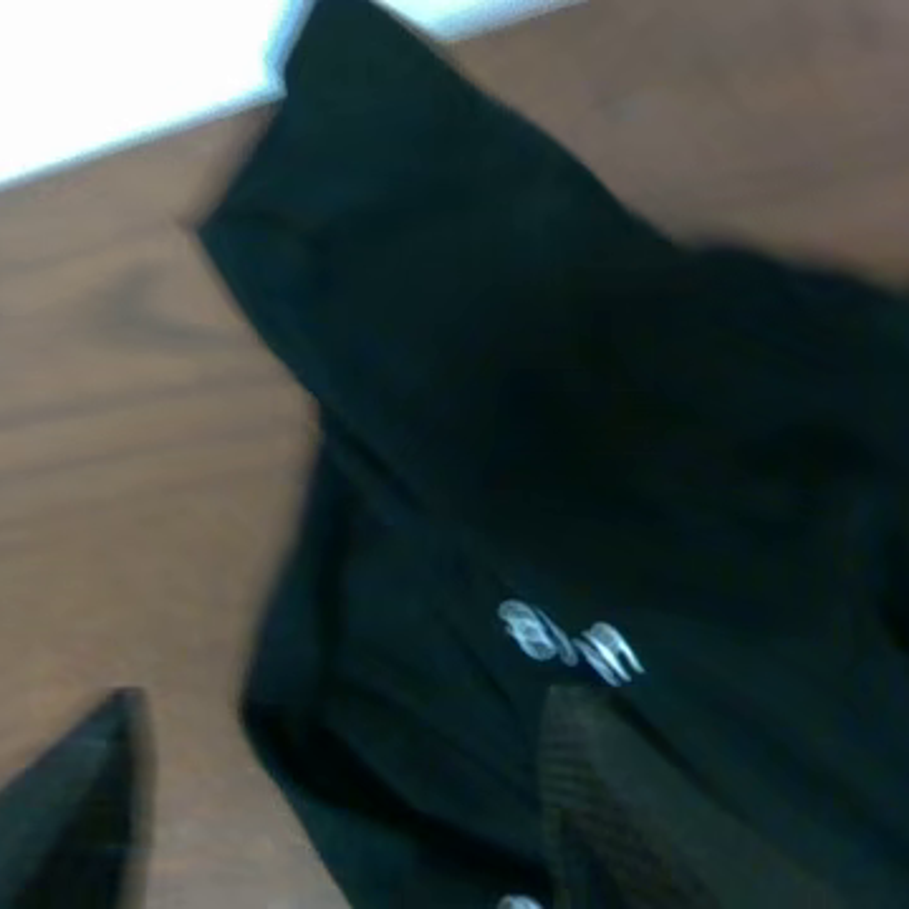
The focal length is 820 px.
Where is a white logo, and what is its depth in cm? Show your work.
Pixel: (541, 640)
Endpoints: (500, 618), (639, 664)
Span in the image = sqrt((639 - 500)**2 + (664 - 618)**2) = 146 px
Physical span ~ 3.7 cm
Depth = focal length * physical span / span in the image = 820 * 3.7 / 146 = 20.8 cm
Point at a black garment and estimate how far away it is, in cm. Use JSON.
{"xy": [733, 488], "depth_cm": 22.2}
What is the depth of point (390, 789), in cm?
22.4
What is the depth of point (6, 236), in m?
0.32
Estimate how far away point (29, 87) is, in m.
0.29
